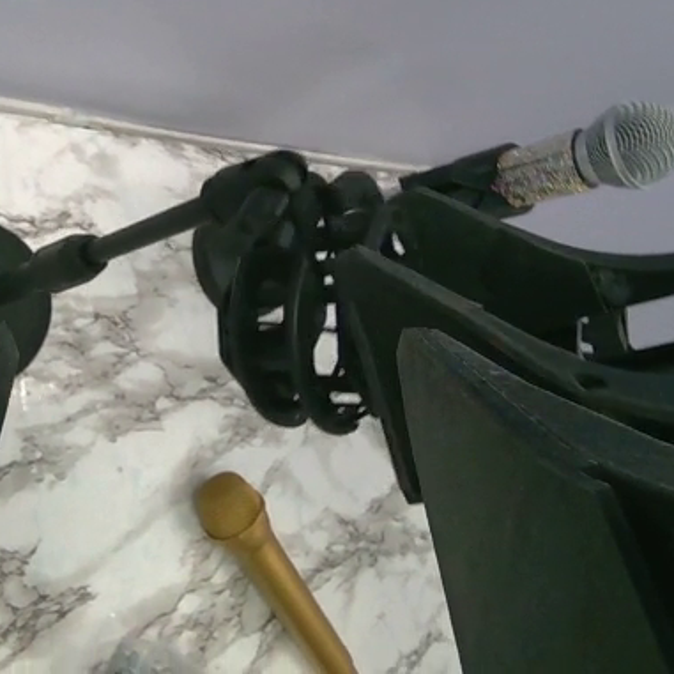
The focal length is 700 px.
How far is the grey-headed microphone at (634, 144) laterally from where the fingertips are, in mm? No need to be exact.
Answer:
230 right
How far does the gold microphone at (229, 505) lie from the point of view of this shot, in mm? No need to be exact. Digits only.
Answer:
501
